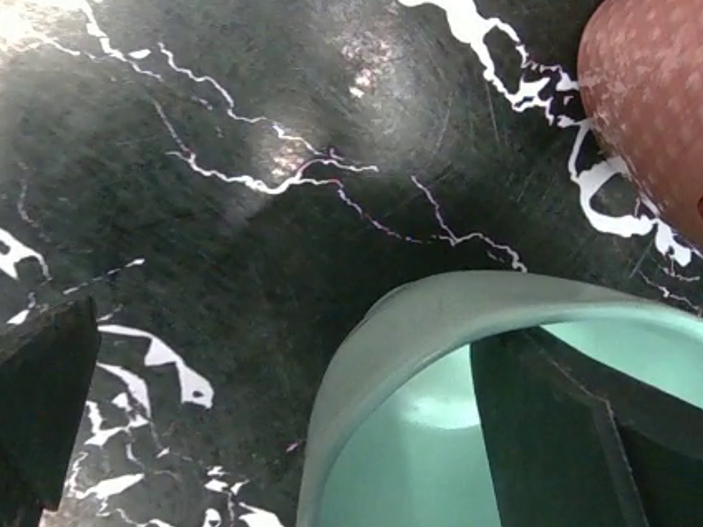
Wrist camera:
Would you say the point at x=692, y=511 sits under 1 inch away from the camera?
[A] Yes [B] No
B

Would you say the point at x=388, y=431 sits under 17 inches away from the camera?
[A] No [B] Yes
B

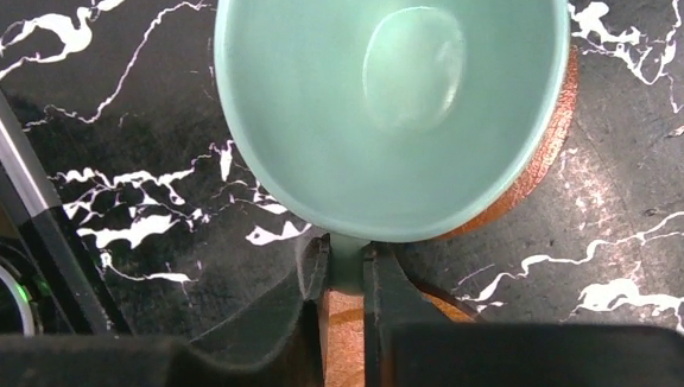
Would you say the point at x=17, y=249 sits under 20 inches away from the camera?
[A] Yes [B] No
A

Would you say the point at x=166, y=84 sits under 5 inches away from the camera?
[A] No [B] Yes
A

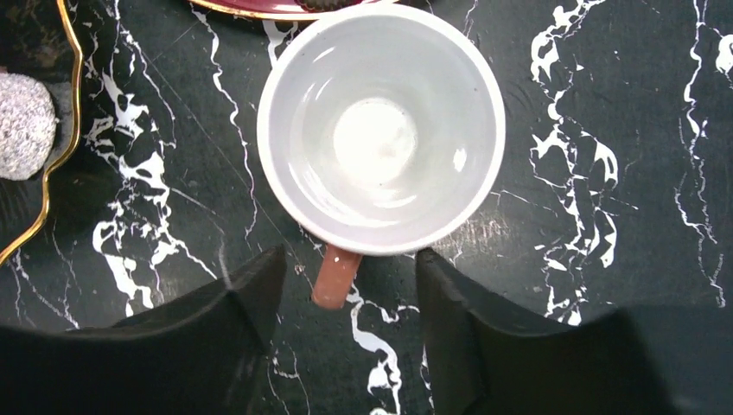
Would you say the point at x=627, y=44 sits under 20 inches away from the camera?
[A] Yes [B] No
A

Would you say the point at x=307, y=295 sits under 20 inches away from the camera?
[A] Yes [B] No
A

